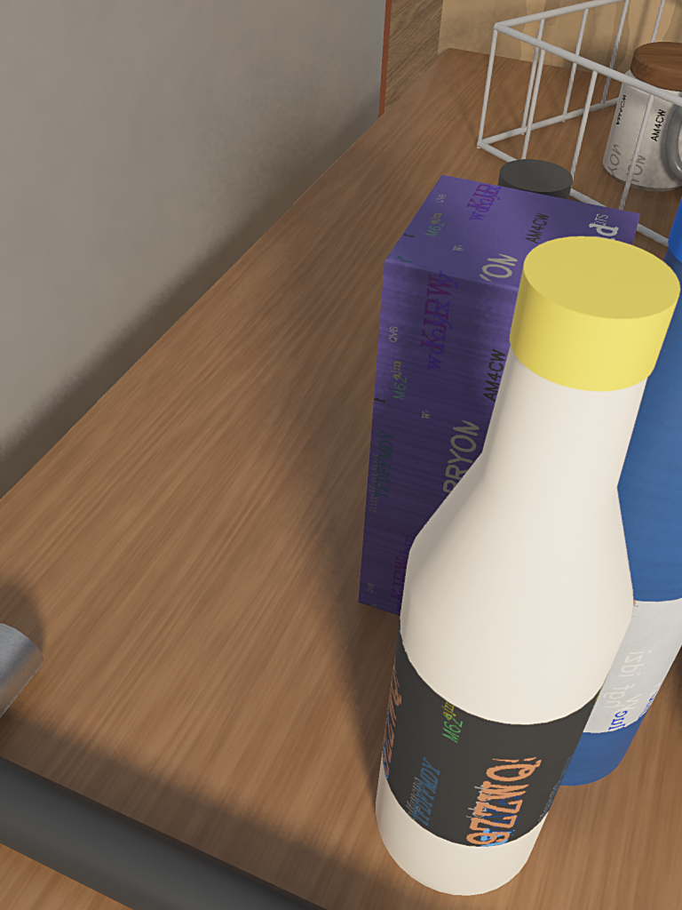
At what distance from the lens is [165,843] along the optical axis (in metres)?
0.294

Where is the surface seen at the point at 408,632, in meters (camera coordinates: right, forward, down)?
(0.018, 0.239, 0.048)

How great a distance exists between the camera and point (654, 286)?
6.66 inches

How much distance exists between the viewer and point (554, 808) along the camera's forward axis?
0.332m

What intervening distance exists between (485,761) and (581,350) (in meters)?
0.130

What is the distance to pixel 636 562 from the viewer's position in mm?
249

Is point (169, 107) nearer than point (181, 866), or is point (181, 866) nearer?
point (181, 866)

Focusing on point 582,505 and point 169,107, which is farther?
point 169,107

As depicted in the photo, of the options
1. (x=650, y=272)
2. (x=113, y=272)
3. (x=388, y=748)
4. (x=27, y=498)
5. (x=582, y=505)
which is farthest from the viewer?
(x=113, y=272)

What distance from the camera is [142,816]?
1.063ft

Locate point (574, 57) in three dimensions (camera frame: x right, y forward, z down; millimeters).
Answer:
(170, 641, -289)

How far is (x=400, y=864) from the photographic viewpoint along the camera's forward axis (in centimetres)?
31.2

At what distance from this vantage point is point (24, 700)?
357mm

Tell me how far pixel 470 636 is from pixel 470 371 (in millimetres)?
108

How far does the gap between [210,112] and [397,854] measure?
561 mm

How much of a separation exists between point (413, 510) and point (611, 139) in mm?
493

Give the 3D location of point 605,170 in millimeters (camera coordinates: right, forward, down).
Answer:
(221, 734, -238)

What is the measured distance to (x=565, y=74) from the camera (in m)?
0.893

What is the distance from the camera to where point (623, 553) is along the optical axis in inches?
8.50

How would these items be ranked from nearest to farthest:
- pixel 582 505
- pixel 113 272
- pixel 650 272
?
pixel 650 272, pixel 582 505, pixel 113 272

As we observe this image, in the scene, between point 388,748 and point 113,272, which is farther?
point 113,272

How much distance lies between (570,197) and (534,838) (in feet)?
1.745

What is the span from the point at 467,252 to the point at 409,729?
0.148 meters
